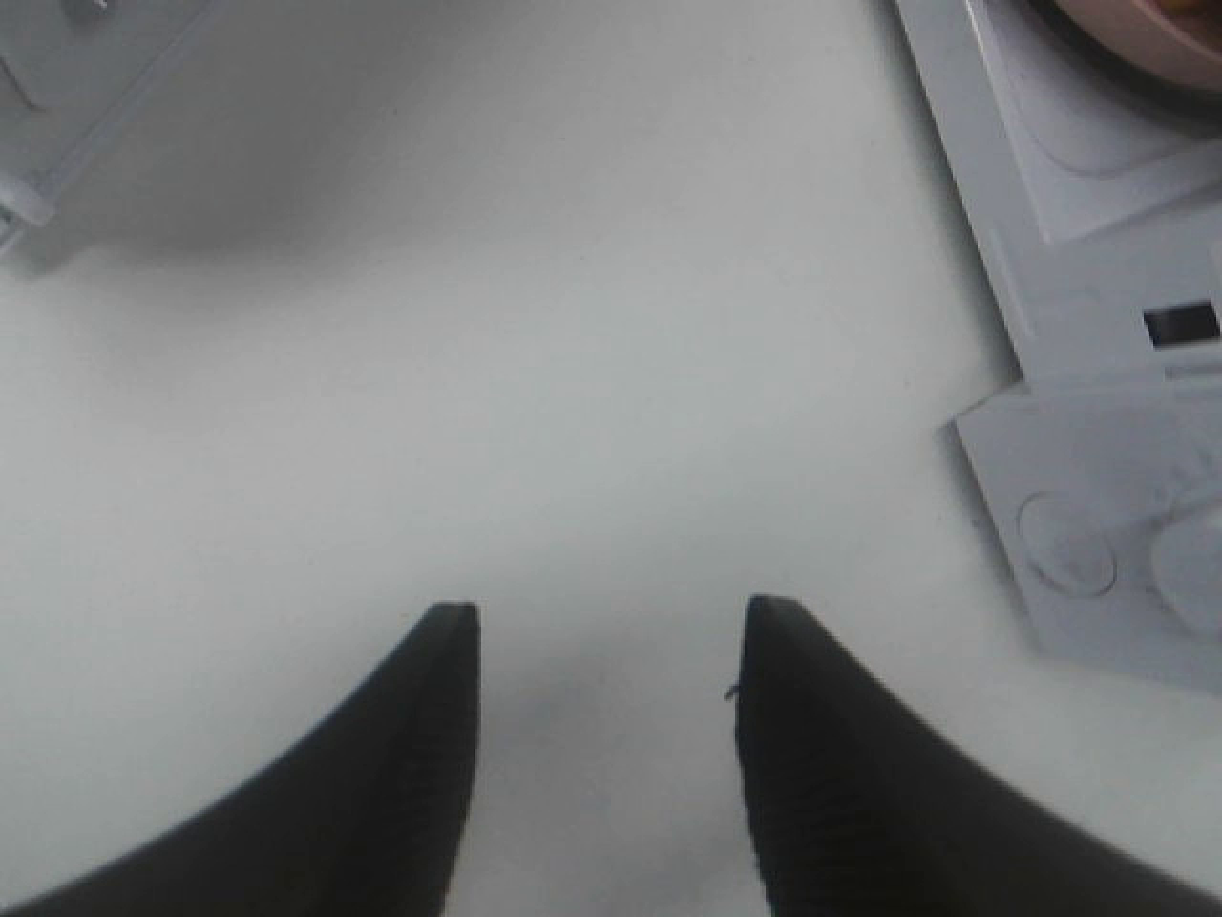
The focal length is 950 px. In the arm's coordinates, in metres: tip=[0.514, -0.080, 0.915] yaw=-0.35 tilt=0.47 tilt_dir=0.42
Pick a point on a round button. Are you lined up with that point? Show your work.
Round button: at (1066, 545)
Going straight down, the gripper lands at: (399, 501)
Error right in the image ≈ 0.200 m
Error up in the image ≈ -0.016 m
Image right, in the arm's axes = (cos(yaw), sin(yaw)) = (cos(-0.35), sin(-0.35)) = (0.939, -0.343)
Image up, in the arm's axes = (-sin(yaw), cos(yaw)) = (0.343, 0.939)
Move = error right × image right + error up × image up = 0.200 × (0.939, -0.343) + (-0.016) × (0.343, 0.939) = (0.182, -0.084) m
New position = tip + move = (0.514, -0.080) + (0.182, -0.084) = (0.696, -0.164) m
Distance to move = √(0.182² + (-0.084)²) = 0.200 m
Lined up (within 0.02 m)? 0.200 ≥ 0.02, so no
